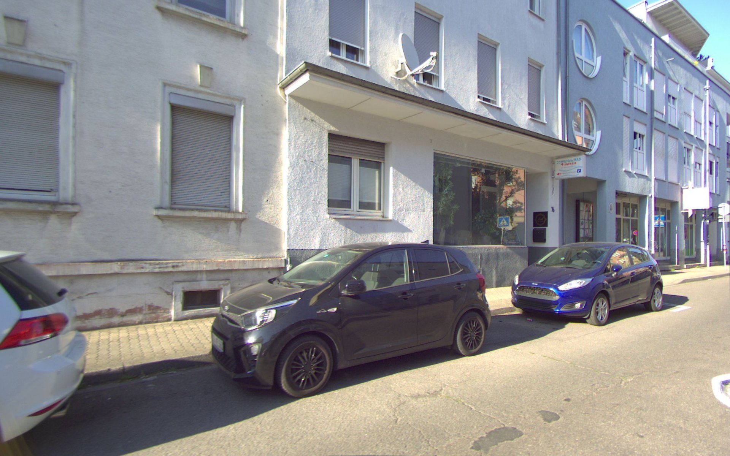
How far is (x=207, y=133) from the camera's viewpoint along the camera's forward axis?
658 cm

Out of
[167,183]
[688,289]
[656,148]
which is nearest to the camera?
[167,183]

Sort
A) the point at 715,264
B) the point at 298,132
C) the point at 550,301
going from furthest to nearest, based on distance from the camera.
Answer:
the point at 715,264
the point at 298,132
the point at 550,301

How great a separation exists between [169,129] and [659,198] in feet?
77.0

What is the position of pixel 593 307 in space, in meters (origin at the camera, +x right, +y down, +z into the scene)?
(4.12, 1.34, 6.83)

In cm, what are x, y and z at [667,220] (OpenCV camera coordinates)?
(1571, -49, 1961)

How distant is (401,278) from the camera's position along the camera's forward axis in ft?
14.7

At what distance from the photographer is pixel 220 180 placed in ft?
22.0

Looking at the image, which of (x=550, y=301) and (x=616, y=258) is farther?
(x=616, y=258)

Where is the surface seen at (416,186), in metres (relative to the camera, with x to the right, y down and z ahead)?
(1.19, -1.02, 9.05)

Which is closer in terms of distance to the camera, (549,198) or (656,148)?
(549,198)

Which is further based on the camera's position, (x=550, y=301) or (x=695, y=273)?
(x=695, y=273)

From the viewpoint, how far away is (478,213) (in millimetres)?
11111

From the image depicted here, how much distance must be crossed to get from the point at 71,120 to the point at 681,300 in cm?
1272

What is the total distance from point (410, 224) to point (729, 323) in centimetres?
601

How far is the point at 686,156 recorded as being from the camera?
20762 mm

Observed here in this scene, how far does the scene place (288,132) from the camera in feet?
23.7

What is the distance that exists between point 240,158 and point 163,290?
2.51 metres

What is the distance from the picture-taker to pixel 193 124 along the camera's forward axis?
6.43 m

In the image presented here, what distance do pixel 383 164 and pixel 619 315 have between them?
18.4 feet

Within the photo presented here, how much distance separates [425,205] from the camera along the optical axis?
363 inches

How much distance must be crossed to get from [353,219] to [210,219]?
2.85m

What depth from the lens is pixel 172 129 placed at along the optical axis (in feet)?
20.5
